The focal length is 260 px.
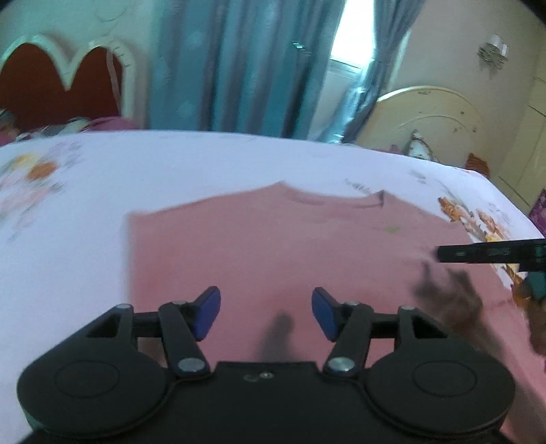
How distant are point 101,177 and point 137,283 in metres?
0.19

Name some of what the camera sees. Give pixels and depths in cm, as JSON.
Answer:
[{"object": "cream headboard", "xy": [427, 123], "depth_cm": 135.8}, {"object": "pink shirt", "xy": [290, 246], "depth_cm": 24.1}]

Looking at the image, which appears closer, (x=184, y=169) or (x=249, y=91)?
(x=184, y=169)

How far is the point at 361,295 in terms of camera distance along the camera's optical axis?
0.21 m

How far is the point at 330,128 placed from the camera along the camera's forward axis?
1.33 metres

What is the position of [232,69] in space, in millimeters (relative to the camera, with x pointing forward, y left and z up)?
(1009, 158, 758)

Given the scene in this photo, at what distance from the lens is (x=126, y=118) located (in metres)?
1.07

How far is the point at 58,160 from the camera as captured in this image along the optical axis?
289 mm

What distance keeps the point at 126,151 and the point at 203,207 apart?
0.19m

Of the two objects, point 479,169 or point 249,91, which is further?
point 479,169

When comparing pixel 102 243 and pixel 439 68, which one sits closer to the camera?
pixel 102 243

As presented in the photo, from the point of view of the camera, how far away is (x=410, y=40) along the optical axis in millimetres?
1032

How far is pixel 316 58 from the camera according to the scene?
39.07 inches

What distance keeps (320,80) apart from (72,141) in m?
1.11

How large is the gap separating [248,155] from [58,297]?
33.1cm

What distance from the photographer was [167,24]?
78.4 cm

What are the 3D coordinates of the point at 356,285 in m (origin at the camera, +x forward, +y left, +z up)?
(0.217, -0.081, -0.048)

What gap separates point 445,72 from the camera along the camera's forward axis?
115.9 cm
